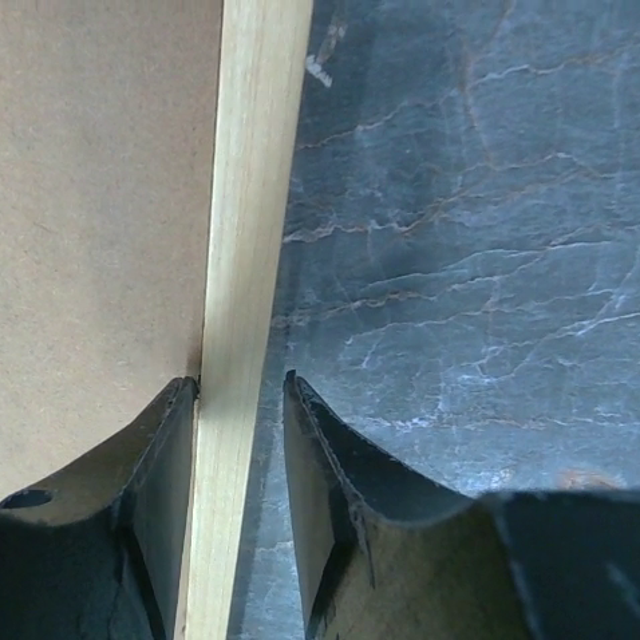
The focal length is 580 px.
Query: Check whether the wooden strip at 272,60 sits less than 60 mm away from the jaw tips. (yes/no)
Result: No.
